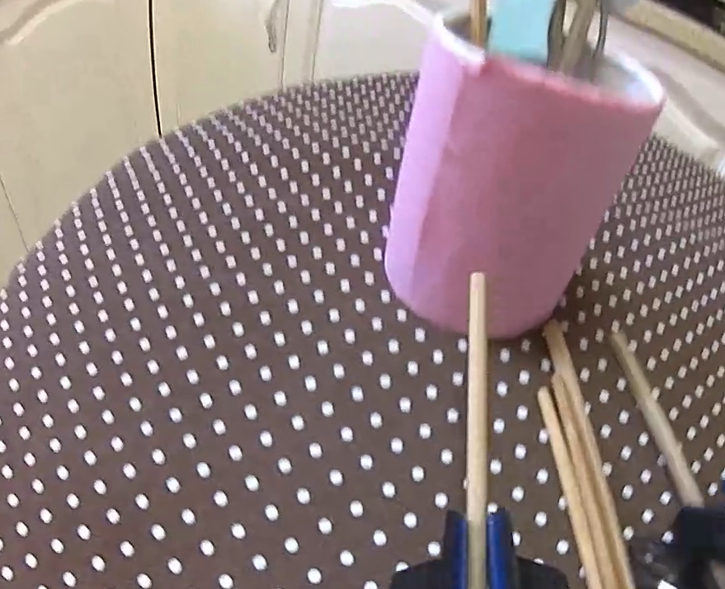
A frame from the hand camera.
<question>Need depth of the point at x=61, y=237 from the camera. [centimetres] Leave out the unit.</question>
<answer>21.4</answer>
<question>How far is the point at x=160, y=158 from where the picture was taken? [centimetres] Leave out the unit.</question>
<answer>25.8</answer>
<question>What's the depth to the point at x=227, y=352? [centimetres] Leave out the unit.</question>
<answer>17.5</answer>
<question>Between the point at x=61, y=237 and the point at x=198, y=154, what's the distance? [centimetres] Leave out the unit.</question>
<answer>8.5</answer>
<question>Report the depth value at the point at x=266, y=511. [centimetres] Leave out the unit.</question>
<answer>13.9</answer>
